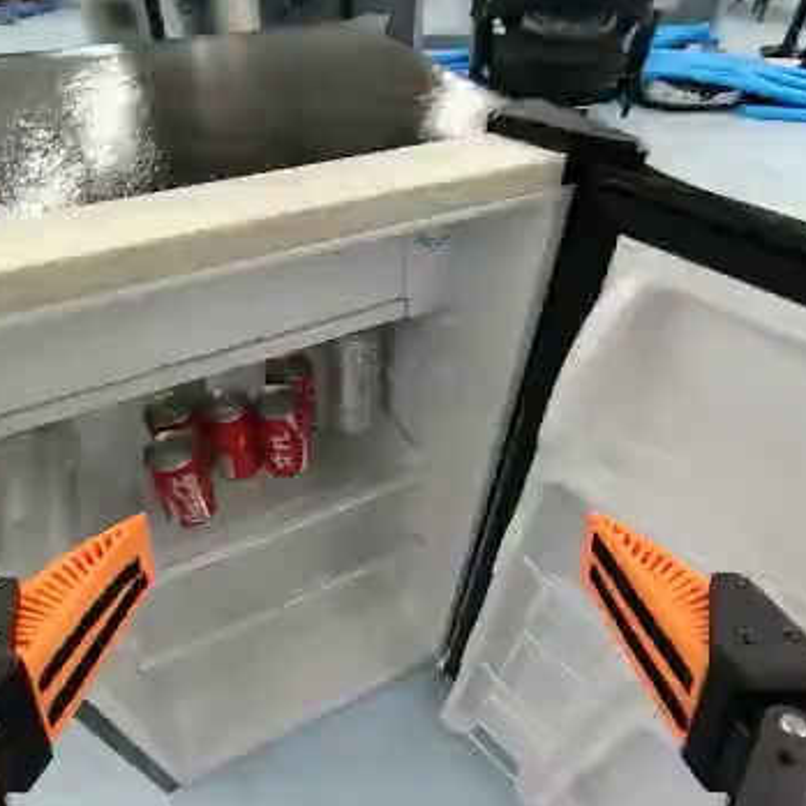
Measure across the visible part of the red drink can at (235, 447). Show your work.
Actual size ≈ 10.2 cm
Opposite edges: (227, 391), (240, 478)
Apparent size = √((240 - 227)² + (478 - 391)²) = 88 px
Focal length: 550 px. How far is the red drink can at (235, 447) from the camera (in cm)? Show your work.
Distance from the camera = focal length · actual size / apparent size = 550 · 10.2 / 88 = 63.8 cm
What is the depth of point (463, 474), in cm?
58.9
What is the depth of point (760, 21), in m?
3.777
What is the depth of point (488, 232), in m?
0.408
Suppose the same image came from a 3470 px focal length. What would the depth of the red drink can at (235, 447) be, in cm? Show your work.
Distance from the camera = focal length · actual size / apparent size = 3470 · 10.2 / 88 = 402.2 cm
